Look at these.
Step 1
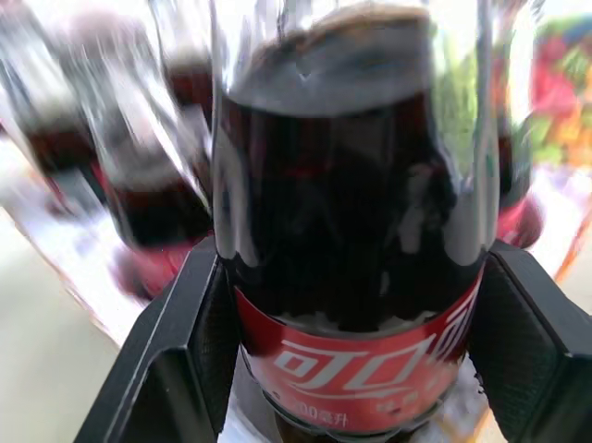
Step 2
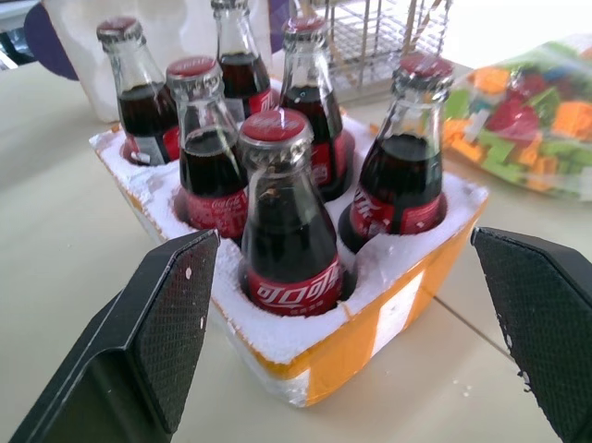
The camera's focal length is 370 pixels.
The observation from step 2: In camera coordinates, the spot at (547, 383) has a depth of 7.0 cm.
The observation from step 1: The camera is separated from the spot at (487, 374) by 6.9 cm.
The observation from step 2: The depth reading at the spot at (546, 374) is 7.1 cm.
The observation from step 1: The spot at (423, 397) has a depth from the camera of 6.9 cm.
